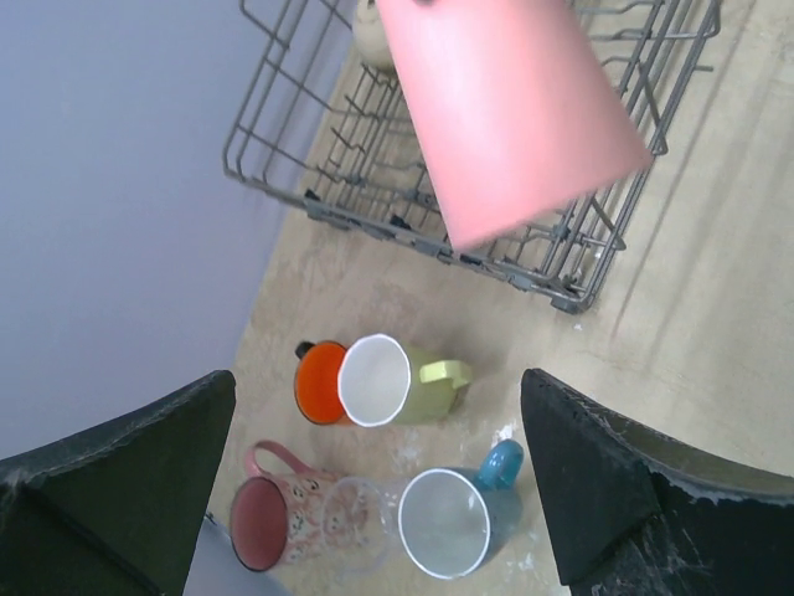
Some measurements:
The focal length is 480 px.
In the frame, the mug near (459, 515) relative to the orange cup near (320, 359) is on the right.
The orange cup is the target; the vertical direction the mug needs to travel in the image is up.
